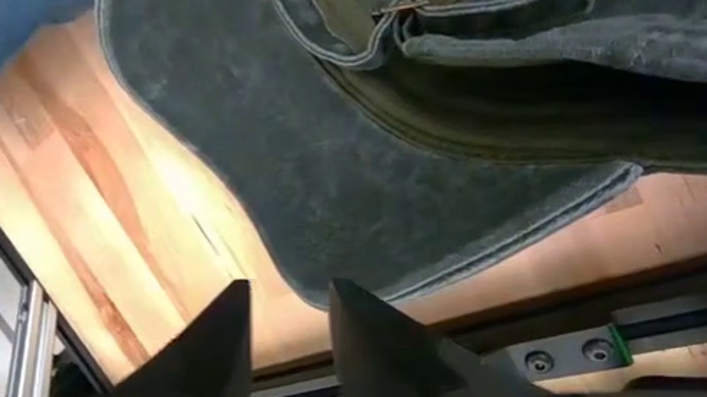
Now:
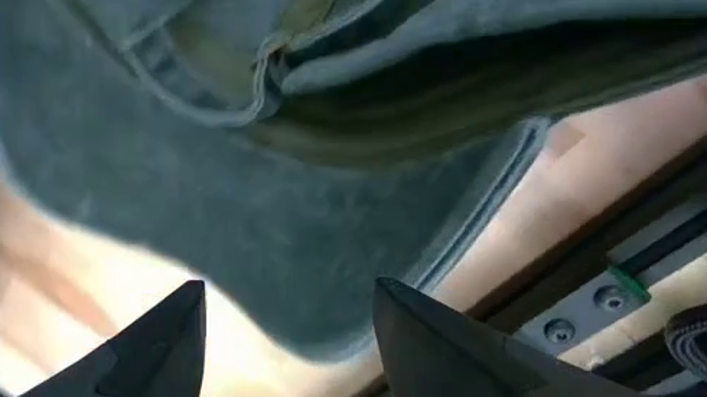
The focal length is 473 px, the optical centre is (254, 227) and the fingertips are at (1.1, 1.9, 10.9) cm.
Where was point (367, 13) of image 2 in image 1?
[506, 9]
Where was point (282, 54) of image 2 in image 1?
[410, 15]
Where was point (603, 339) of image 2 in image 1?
[570, 384]
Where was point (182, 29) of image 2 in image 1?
out of view
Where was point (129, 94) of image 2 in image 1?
out of view
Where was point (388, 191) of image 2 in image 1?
[455, 180]
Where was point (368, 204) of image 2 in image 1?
[430, 185]
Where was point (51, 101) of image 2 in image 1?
out of view
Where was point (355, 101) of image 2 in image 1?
[458, 88]
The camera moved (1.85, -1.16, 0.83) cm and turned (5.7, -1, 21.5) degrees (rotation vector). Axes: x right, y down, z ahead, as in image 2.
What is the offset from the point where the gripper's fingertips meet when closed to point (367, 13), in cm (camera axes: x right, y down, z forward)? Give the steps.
In image 1: (506, 9)
Lens distortion: small
Without the rotation = (506, 9) rotated by (-5.7, 1, -21.5) degrees = (419, -13)
Parallax in x = 419 − 367 = 52 px
Pixels from centre = 419 − 254 = 165 px
Depth = (focal length × move right − pixels from centre × move ahead) ÷ parallax = (473 × 1.85 − 165 × 0.83) ÷ 52 = (875.05 − 136.95) ÷ 52 = 738.1 ÷ 52 = 14.2 cm
Right of the camera = (x − centre x) × depth ÷ focal length = (367 − 254) × 14.2 ÷ 473 = 3.4 cm
Down from the camera = (y − centre y) × depth ÷ focal length = (13 − 227) × 14.2 ÷ 473 = -6.4 cm
From the fingertips = (right, down, depth) − fingertips = (3.4, -6.4, 14.2) − (1.1, 1.9, 10.9) = (2.3, -8.3, 3.3) cm
Between the fingers? no
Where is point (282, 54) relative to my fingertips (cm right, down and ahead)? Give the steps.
In image 1: (410, 15)
Lens distortion: small
Without the rotation = (410, 15) rotated by (-5.7, 1, -21.5) degrees = (335, 26)
Parallax in x = 335 − 282 = 53 px
Pixels from centre = 335 − 254 = 81 px
Depth = (focal length × move right − pixels from centre × move ahead) ÷ parallax = (473 × 1.85 − 81 × 0.83) ÷ 53 = (875.05 − 67.23) ÷ 53 = 807.82 ÷ 53 = 15.2 cm
Right of the camera = (x − centre x) × depth ÷ focal length = (282 − 254) × 15.2 ÷ 473 = 0.9 cm
Down from the camera = (y − centre y) × depth ÷ focal length = (54 − 227) × 15.2 ÷ 473 = -5.6 cm
From the fingertips = (right, down, depth) − fingertips = (0.9, -5.6, 15.2) − (1.1, 1.9, 10.9) = (-0.2, -7.5, 4.3) cm
Between the fingers? no
